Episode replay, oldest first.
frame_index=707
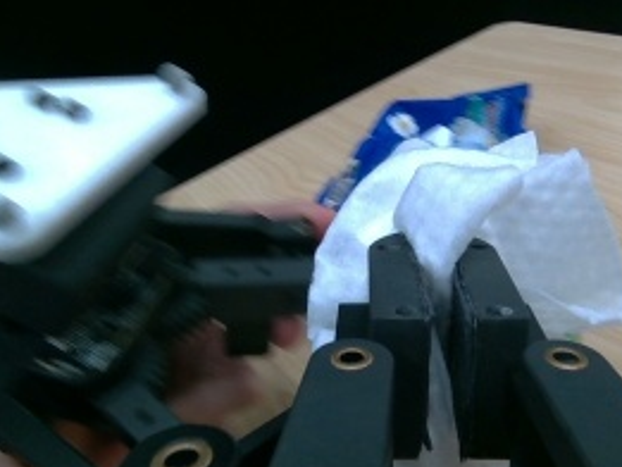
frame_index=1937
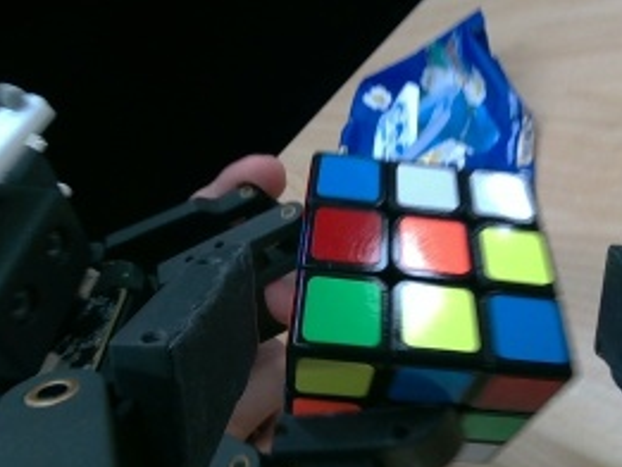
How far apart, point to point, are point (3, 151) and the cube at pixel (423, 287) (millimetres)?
99 millimetres
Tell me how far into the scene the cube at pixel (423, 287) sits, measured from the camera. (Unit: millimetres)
103 millimetres
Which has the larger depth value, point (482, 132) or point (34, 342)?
point (482, 132)
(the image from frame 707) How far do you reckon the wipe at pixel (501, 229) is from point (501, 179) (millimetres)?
17 millimetres
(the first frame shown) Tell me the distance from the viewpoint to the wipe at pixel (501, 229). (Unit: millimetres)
109 millimetres
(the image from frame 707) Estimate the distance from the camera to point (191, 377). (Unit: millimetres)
191 millimetres
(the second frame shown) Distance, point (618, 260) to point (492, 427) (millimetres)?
48 millimetres
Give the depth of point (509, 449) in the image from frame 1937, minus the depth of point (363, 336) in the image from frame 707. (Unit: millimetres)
98 millimetres
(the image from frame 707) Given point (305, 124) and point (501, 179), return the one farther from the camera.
point (305, 124)
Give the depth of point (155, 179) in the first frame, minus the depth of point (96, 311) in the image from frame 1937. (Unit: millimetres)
-21 millimetres
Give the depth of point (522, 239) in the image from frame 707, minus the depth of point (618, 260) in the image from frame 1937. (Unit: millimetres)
25 millimetres
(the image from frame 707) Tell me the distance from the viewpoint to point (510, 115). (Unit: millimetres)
330 millimetres
